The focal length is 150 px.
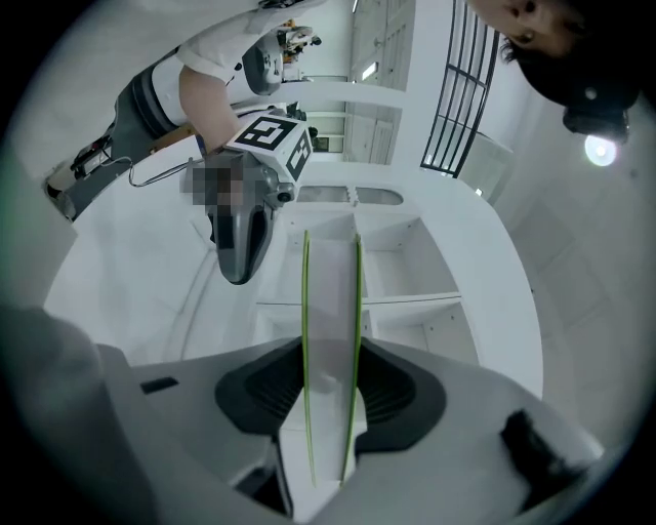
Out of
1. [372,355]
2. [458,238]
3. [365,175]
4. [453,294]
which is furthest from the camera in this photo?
[365,175]

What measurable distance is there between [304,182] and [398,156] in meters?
1.73

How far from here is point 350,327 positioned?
98 millimetres

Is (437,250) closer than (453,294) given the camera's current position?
No

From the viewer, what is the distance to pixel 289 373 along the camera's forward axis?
8.2 centimetres

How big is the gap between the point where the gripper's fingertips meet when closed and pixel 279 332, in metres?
0.49

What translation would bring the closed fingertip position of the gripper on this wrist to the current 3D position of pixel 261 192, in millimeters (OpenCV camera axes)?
(-71, -134, 57)

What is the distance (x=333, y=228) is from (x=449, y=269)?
0.50 meters

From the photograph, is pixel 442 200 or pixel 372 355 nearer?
pixel 372 355

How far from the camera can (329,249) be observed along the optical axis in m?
0.10

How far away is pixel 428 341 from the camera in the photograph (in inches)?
20.46

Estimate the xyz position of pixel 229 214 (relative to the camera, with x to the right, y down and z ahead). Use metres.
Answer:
(-0.096, -0.045, 0.130)

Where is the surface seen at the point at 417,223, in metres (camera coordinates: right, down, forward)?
(0.415, -0.184, 0.659)

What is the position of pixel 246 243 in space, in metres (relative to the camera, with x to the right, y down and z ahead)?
(-0.086, -0.019, 0.149)

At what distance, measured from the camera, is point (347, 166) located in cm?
170.7

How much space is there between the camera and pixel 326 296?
98 millimetres

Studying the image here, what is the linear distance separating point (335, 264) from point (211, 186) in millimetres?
155

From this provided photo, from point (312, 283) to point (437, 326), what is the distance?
1.996ft

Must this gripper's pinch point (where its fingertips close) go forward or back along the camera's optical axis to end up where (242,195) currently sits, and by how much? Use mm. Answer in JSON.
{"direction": "forward", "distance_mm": 25}

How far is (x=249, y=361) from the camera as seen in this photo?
0.207ft

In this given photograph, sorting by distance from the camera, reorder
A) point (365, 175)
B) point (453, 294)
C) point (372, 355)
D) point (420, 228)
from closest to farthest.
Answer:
point (372, 355), point (453, 294), point (420, 228), point (365, 175)

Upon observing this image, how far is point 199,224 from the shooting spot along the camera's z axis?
2.114 feet

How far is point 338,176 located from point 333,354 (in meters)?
1.67

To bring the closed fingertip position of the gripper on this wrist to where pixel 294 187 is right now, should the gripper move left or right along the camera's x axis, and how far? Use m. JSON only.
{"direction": "left", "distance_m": 0.038}

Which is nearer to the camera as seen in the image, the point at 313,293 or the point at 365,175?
the point at 313,293

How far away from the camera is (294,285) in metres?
0.69

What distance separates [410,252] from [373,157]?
2.58 meters
